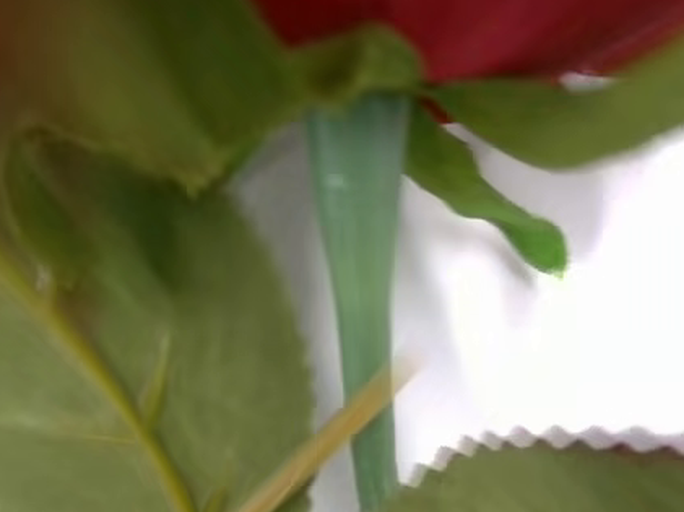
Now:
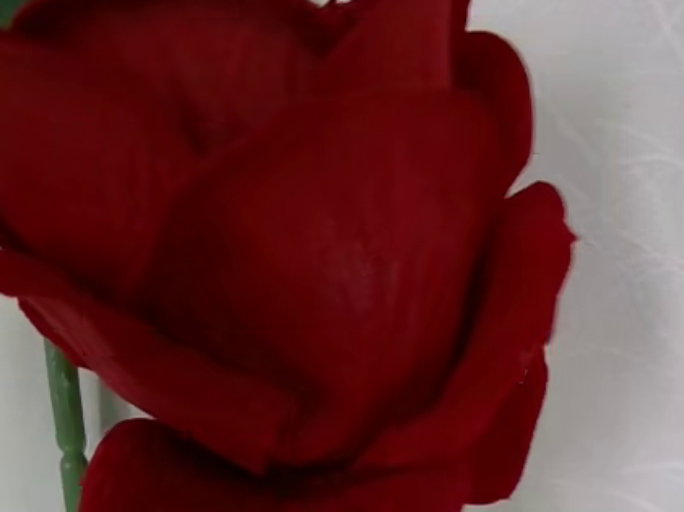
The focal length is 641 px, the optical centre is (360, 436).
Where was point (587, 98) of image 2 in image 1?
out of view
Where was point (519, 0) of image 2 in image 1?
out of view
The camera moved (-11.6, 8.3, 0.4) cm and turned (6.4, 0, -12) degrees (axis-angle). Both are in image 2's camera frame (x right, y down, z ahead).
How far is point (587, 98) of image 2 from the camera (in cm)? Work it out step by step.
Match in image 1: out of view, so can't triangulate
Depth ~ 10.7 cm
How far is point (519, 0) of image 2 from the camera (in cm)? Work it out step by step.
Match in image 1: out of view, so can't triangulate
Depth ~ 10.5 cm
